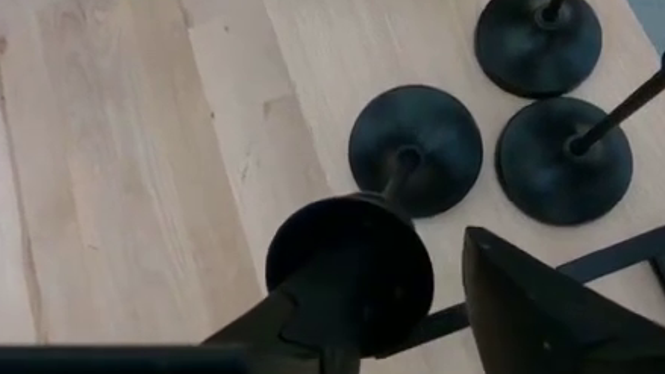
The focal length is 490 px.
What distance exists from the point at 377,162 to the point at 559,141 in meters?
0.093

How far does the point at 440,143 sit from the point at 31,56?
442 mm

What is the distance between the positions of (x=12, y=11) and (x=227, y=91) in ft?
0.826

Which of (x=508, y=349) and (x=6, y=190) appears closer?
(x=508, y=349)

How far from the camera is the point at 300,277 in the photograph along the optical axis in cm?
7.9

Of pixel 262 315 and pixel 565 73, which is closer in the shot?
pixel 262 315

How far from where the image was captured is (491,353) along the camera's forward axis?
0.087m

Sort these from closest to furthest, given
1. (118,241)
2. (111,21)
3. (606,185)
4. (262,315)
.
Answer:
(262,315)
(606,185)
(118,241)
(111,21)

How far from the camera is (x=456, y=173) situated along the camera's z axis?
25.3 cm

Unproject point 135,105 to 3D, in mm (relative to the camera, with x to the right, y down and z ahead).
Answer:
(-184, -77, 467)

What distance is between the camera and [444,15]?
280 millimetres

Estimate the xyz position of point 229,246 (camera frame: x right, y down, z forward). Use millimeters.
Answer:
(-87, 50, 430)

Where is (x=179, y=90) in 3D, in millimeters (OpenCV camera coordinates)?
(-142, -91, 464)

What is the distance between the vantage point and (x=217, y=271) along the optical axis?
0.427 m

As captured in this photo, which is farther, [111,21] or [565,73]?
[111,21]

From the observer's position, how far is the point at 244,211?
1.420 ft

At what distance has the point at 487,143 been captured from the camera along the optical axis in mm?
264

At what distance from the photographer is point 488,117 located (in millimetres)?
266

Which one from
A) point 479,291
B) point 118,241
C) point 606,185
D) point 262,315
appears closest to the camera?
point 262,315

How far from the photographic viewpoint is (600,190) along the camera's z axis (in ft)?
0.779

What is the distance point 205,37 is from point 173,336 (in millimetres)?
273

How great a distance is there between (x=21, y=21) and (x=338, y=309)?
56.7cm

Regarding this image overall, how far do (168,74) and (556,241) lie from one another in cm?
37.4
